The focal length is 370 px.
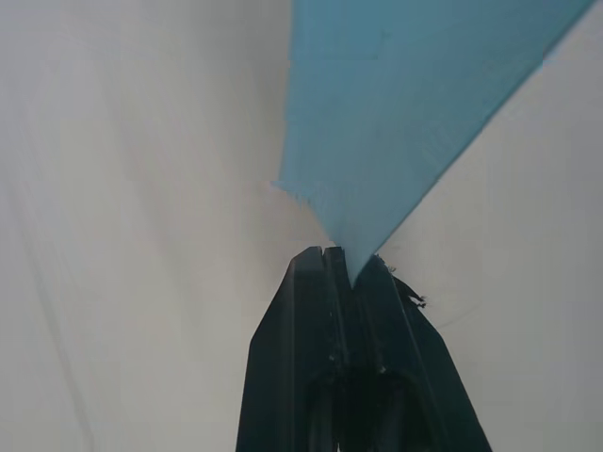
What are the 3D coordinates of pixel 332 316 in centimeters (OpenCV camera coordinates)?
(0.5, 1.6, 6.5)

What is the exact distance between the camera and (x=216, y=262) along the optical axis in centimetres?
23.9

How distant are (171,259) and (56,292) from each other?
4.75 inches

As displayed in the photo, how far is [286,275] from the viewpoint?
0.074 meters

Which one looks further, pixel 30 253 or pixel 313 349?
pixel 30 253

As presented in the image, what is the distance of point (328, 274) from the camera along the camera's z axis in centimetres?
7.3

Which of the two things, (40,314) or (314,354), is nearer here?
(314,354)

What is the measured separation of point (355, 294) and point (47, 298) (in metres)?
0.318

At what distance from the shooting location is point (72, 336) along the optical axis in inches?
11.72

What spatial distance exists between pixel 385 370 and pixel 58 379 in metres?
0.354

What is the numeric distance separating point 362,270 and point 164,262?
0.208m

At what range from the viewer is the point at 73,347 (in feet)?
0.984

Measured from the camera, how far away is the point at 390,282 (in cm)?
7.2

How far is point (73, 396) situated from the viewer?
0.312 meters

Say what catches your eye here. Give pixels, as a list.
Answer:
- paper (405, 122)

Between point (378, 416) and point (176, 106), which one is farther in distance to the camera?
point (176, 106)

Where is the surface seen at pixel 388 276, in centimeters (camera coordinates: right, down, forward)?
(1.7, 1.0, 7.3)

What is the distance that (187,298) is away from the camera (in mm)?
252
